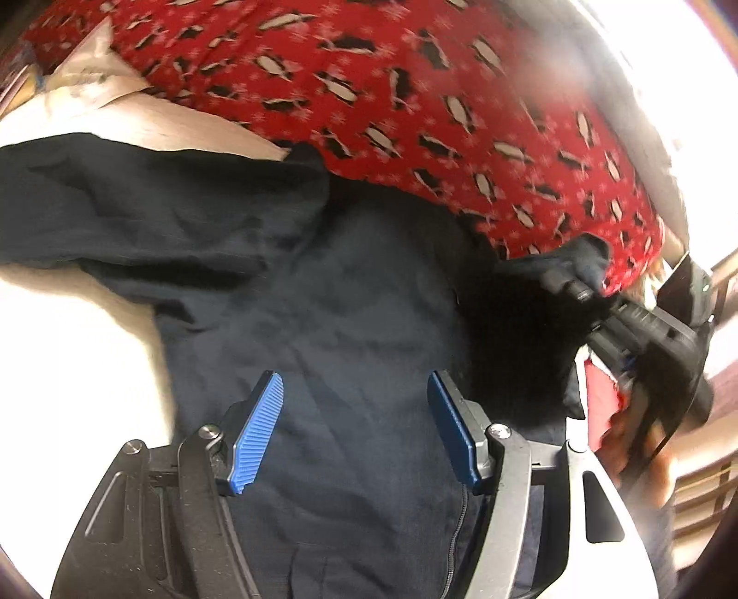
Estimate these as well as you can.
Taking depth into account, the red penguin-print blanket at (415, 91) and the point at (541, 198) are 8.7 inches apart.
When the point at (128, 272) and the point at (440, 507) are compared by camera distance, the farther is the point at (440, 507).
As far as I can tell, the dark navy zip-up jacket at (351, 295) is 7.2 inches from the camera.
